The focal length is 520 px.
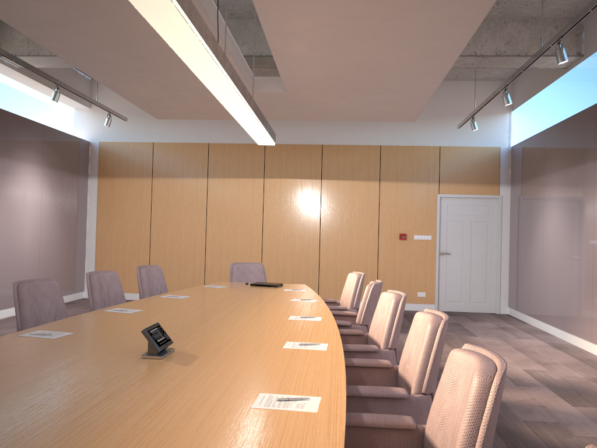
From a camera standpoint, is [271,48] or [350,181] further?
[350,181]

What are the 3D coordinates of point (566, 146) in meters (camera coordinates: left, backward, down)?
(-3.69, -7.11, -1.06)

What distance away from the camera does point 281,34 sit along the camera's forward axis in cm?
453

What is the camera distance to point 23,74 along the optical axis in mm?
7954

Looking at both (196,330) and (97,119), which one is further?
(97,119)

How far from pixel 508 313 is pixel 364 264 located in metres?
2.75

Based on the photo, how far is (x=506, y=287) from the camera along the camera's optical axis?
9.39 metres

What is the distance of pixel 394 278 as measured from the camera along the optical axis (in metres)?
9.55

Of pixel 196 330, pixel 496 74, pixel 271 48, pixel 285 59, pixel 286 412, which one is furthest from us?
pixel 496 74

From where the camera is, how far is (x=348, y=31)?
14.5 feet

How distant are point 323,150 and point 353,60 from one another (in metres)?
4.55

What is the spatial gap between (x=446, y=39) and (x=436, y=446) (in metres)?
3.67

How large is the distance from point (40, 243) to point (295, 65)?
5626mm

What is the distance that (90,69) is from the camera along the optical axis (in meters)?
5.68

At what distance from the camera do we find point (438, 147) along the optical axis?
954 cm

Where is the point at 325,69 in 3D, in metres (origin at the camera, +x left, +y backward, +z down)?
(-0.29, -5.44, -1.63)

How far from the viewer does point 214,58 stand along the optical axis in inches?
124

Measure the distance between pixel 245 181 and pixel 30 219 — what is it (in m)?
3.70

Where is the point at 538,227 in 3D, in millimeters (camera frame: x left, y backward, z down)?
(-3742, -8065, 59)

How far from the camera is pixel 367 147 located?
9.64 m

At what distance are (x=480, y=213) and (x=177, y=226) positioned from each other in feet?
18.6

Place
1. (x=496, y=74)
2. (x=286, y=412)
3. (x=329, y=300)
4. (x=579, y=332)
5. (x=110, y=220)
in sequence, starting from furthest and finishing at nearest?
(x=110, y=220) → (x=496, y=74) → (x=579, y=332) → (x=329, y=300) → (x=286, y=412)

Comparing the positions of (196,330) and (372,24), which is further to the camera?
(372,24)
